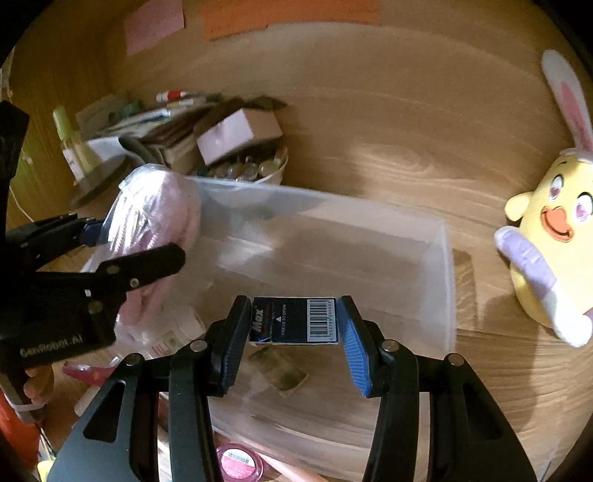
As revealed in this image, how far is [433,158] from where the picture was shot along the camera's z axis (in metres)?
0.207

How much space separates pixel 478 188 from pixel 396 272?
0.530ft

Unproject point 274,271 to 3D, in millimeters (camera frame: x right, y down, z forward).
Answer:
(-16, 23, 211)

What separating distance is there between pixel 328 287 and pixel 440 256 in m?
0.099

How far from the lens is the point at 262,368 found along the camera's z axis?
0.140 metres

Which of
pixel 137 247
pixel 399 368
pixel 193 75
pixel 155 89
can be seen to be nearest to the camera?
pixel 399 368

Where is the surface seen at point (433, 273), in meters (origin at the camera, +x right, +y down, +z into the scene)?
(0.095, 0.018, 0.132)

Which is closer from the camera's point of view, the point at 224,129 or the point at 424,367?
the point at 424,367

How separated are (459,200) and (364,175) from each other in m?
0.128

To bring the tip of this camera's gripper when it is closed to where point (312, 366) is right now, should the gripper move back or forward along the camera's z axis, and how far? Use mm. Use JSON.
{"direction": "forward", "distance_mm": 21}

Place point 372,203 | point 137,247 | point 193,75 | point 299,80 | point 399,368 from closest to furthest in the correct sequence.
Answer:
point 399,368
point 137,247
point 372,203
point 299,80
point 193,75

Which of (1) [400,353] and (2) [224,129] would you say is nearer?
(1) [400,353]

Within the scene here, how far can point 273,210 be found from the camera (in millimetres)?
189

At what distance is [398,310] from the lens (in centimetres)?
17.1

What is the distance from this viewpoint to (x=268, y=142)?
0.244 m

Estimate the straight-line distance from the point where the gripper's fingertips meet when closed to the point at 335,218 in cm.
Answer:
7.8

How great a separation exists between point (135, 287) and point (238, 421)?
113mm

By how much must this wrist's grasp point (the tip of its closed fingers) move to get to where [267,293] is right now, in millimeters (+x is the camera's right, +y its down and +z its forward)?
(-22, 4, 66)

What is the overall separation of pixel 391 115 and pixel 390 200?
0.109 m

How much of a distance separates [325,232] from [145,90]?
1.240 feet

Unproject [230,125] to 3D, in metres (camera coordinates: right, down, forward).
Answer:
(-0.061, -0.120, 0.199)

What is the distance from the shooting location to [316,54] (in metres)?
0.173

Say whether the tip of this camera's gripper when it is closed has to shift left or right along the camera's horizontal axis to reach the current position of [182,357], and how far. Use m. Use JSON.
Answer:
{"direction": "left", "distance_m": 0.039}

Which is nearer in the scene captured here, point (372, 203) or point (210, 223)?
point (372, 203)

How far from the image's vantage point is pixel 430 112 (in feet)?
0.565

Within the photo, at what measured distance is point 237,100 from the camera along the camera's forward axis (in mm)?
210

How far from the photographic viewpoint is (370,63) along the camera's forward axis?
162 mm
